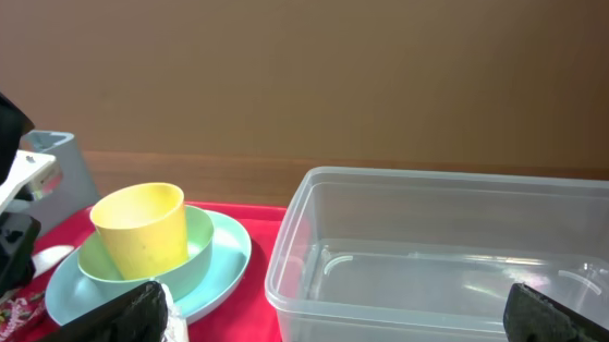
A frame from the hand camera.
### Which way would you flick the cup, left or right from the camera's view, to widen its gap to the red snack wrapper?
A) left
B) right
B) right

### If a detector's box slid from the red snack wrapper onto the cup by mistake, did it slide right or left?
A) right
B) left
A) right

